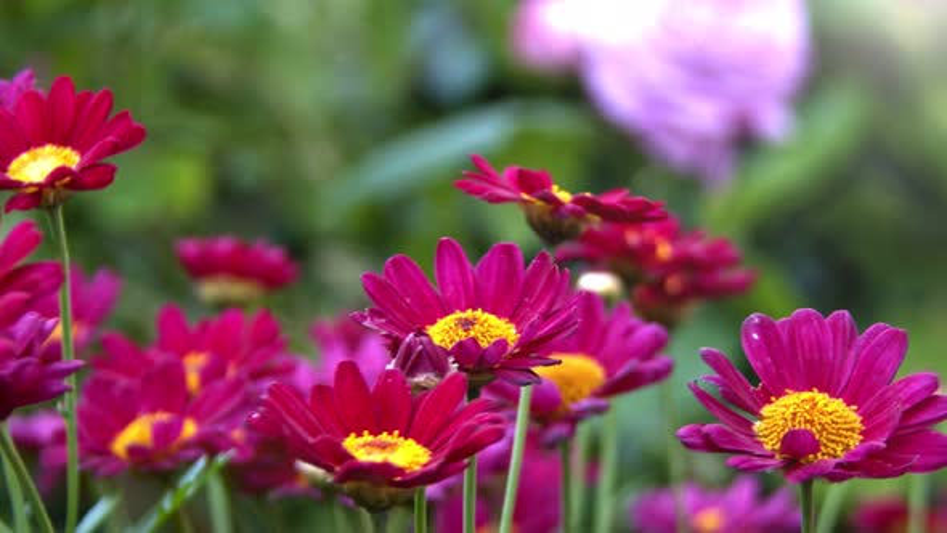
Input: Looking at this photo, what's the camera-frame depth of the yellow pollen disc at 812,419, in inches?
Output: 13.2
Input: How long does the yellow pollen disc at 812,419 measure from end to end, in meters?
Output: 0.016
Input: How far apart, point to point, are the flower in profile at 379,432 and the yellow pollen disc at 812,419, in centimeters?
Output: 6.7
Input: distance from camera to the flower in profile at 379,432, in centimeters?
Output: 33.3
